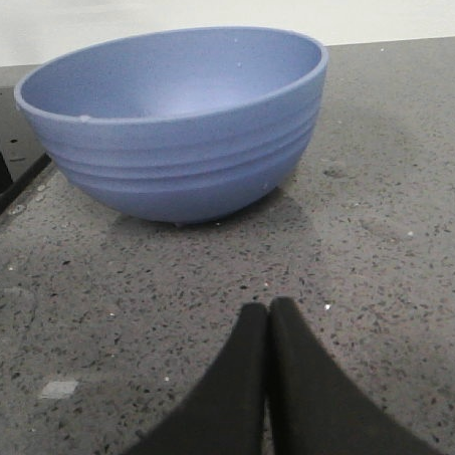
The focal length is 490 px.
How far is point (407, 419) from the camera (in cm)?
15.2
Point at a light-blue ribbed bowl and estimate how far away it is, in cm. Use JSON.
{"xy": [178, 124], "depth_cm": 17.8}
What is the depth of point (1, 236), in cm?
25.6
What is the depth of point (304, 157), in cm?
30.7
